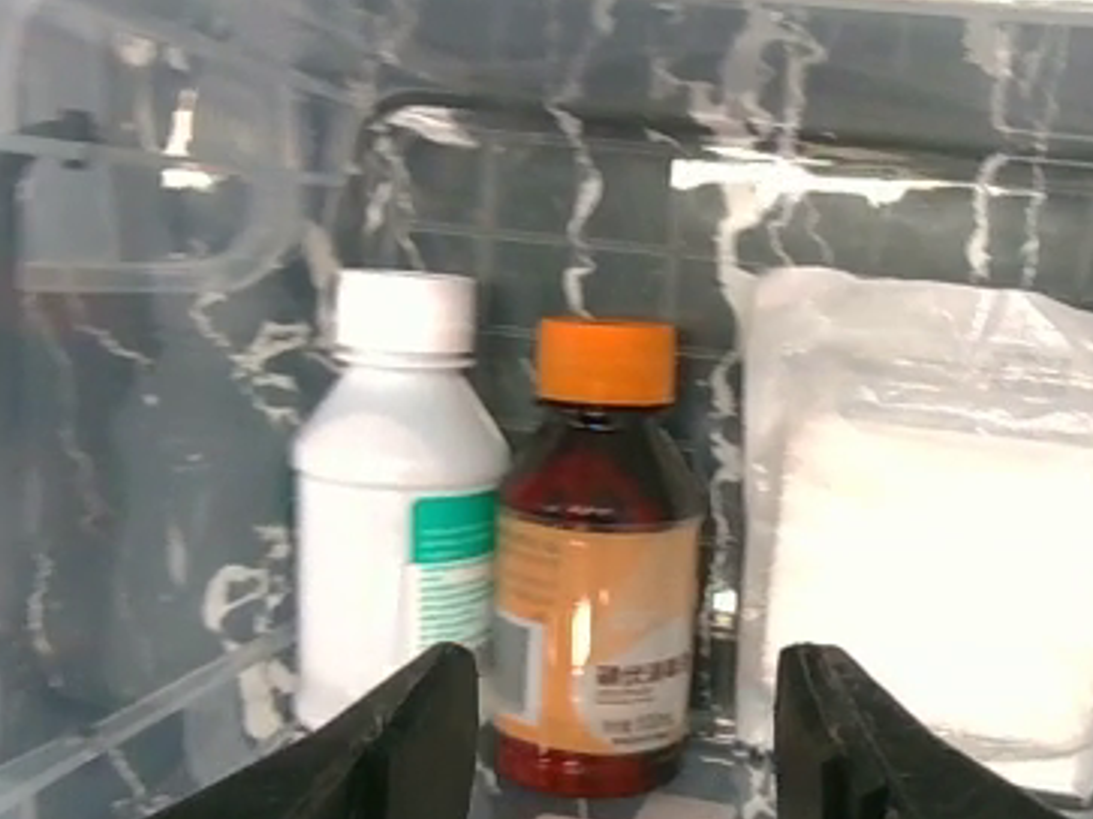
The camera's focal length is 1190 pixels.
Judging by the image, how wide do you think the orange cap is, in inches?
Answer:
Somewhere near 0.7 inches.
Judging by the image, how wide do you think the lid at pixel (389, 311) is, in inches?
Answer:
Close to 0.6 inches.
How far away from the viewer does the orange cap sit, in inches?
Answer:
Its depth is about 9.3 inches.
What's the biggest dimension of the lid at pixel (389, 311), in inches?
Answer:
Looks like 1.1 inches.
